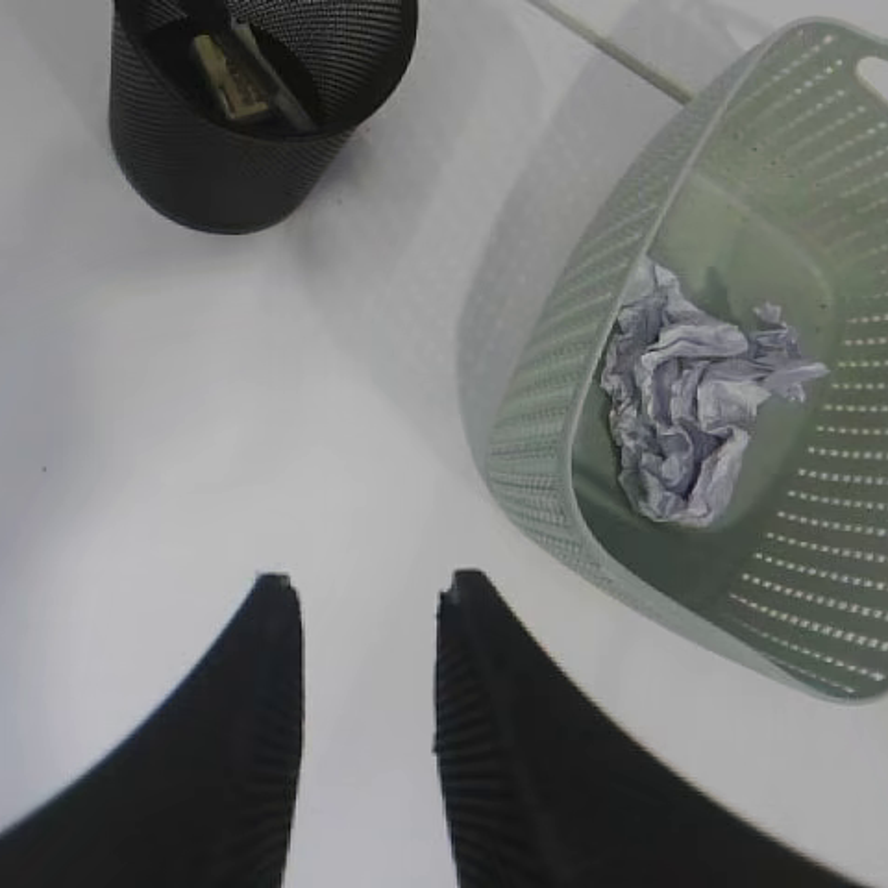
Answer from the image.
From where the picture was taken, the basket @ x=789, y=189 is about 39.0 cm away.
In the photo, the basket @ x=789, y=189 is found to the right of the gripper.
